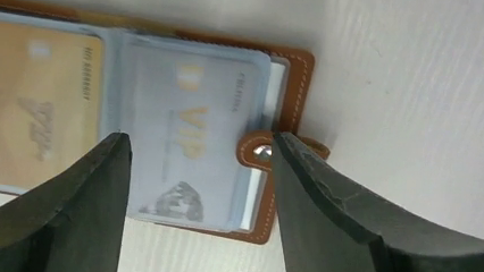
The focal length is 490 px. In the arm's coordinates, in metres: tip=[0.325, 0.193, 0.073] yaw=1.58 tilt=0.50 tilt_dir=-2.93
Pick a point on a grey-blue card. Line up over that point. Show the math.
Grey-blue card: pixel (192, 124)
Going straight down, the gripper lands at: (217, 69)
Offset right in the picture ≈ -0.010 m
Offset up in the picture ≈ -0.025 m
Picture right, in the arm's axes = (cos(yaw), sin(yaw)) = (cos(1.58), sin(1.58)) = (-0.009, 1.000)
Picture up, in the arm's axes = (-sin(yaw), cos(yaw)) = (-1.000, -0.009)
Move = offset right · picture right + offset up · picture up = -0.010 · (-0.009, 1.000) + (-0.025) · (-1.000, -0.009) = (0.025, -0.010) m
New position = tip + move = (0.325, 0.193) + (0.025, -0.010) = (0.350, 0.183) m
Length of the move = √(0.025² + (-0.010)²) = 0.027 m
Lined up already (within 0.02 m)? 0.027 ≥ 0.02, so no
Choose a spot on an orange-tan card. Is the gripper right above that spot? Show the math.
Orange-tan card: pixel (33, 102)
Going straight down, the gripper lands at: (217, 69)
Offset right in the picture ≈ -0.082 m
Offset up in the picture ≈ -0.018 m
Picture right, in the arm's axes = (cos(yaw), sin(yaw)) = (cos(1.58), sin(1.58)) = (-0.009, 1.000)
Picture up, in the arm's axes = (-sin(yaw), cos(yaw)) = (-1.000, -0.009)
Move = offset right · picture right + offset up · picture up = -0.082 · (-0.009, 1.000) + (-0.018) · (-1.000, -0.009) = (0.019, -0.082) m
New position = tip + move = (0.325, 0.193) + (0.019, -0.082) = (0.344, 0.111) m
Length of the move = √(0.019² + (-0.082)²) = 0.084 m
Lined up (within 0.02 m)? 0.084 ≥ 0.02, so no
